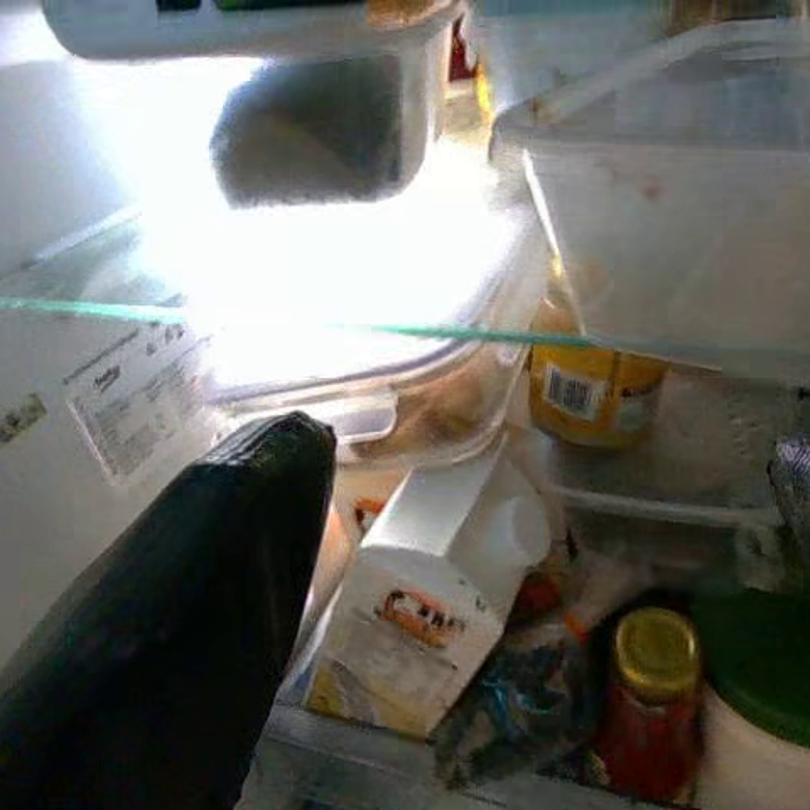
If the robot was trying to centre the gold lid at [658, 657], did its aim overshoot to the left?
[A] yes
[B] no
[A]
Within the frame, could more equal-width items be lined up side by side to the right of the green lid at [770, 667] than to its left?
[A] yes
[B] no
[B]
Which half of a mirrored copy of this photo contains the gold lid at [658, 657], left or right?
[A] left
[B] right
[A]
